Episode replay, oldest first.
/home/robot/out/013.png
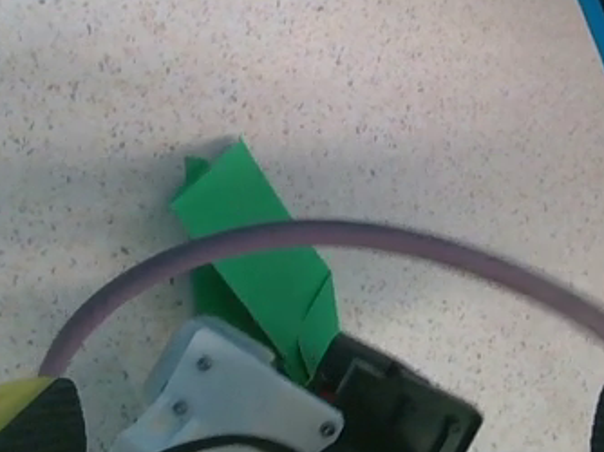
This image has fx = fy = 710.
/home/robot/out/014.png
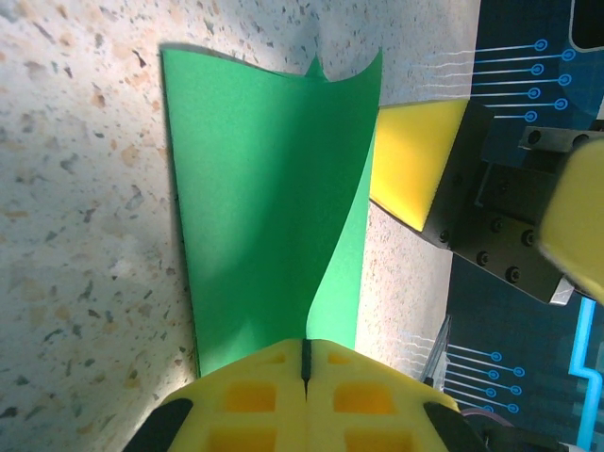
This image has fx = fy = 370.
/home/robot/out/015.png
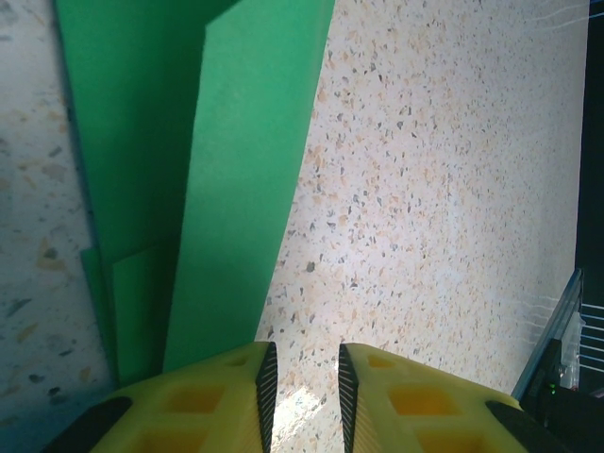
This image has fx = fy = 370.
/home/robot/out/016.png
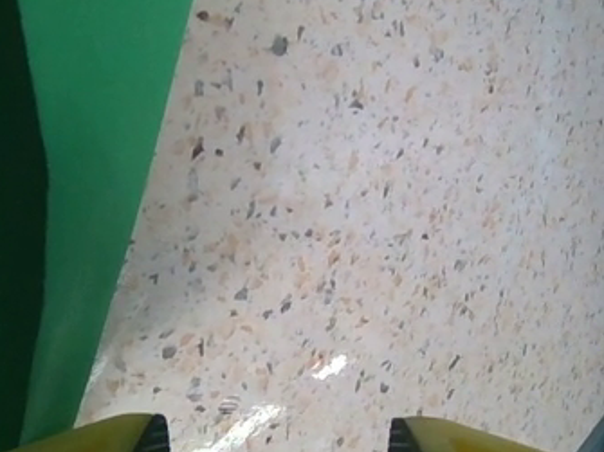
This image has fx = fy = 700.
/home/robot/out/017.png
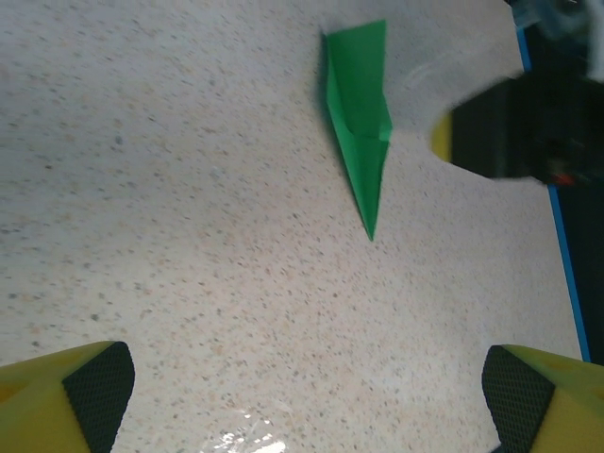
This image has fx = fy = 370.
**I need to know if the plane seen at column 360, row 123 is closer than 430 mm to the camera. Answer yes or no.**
yes

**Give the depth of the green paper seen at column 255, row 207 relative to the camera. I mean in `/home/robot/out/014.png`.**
around 104 mm

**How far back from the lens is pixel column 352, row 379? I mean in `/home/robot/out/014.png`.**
around 70 mm

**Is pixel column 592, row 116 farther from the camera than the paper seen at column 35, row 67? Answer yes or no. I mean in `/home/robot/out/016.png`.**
yes

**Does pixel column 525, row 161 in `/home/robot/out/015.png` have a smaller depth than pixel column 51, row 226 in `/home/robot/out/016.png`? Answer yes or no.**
no

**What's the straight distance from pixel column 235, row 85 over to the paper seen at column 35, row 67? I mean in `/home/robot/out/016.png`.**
around 36 mm

